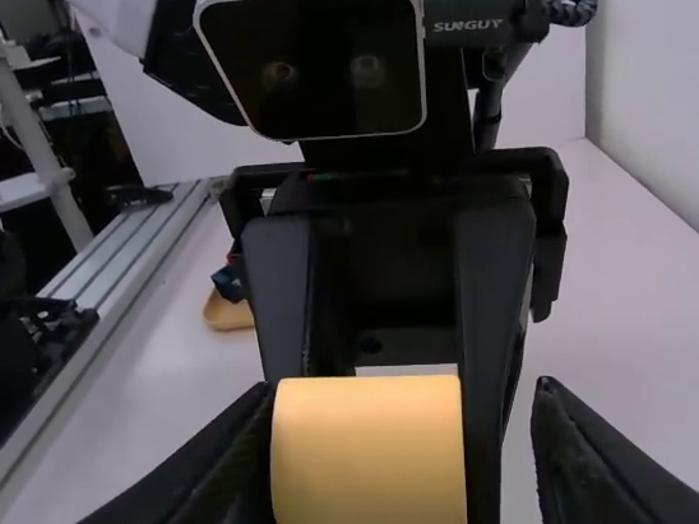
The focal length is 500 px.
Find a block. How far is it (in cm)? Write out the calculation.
Pixel: (369, 454)
Endpoints: (271, 449), (463, 449)
Size in the image = 463 − 271 = 192 px
True size ≈ 3.1 cm
Distance = focal length × true size ÷ size in the image = 500 × 3.1 ÷ 192 = 8.1 cm
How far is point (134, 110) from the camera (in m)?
0.863
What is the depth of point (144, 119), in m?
0.871
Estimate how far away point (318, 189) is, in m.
0.139
